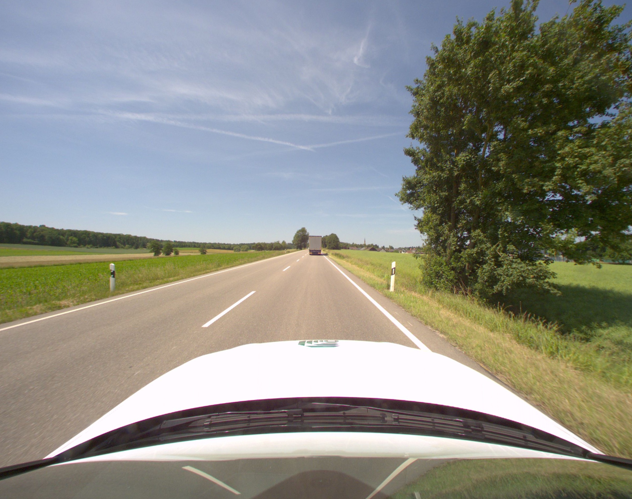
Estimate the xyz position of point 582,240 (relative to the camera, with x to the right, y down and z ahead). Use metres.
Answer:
(7.20, -0.25, 6.73)

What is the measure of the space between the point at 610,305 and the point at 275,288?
11.6 metres

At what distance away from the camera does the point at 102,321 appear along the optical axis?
17.5ft

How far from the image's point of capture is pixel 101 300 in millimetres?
7408

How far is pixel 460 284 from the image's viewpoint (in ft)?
30.8

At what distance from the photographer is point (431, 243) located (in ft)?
40.1

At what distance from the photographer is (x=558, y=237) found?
593 cm

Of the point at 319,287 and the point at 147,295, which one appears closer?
the point at 147,295

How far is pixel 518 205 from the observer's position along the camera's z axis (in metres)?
6.56

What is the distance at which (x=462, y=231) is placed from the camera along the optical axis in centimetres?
1045

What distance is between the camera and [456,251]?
1041 cm

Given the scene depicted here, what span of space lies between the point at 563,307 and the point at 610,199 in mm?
3393

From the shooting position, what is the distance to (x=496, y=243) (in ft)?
24.1

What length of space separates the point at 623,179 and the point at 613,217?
146cm

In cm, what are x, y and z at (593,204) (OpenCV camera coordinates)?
(761, -120, 683)

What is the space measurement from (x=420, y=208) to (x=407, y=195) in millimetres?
1050

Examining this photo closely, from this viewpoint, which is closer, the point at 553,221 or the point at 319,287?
the point at 553,221

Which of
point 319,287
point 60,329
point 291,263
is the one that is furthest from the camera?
point 291,263

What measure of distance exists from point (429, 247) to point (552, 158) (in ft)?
21.8

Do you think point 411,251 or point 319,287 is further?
point 411,251

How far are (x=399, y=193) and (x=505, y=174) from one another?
742 centimetres

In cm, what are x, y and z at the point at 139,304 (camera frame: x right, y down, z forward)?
(-493, 151, 695)

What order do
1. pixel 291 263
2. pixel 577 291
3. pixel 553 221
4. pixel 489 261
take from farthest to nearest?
pixel 291 263 > pixel 577 291 > pixel 489 261 > pixel 553 221
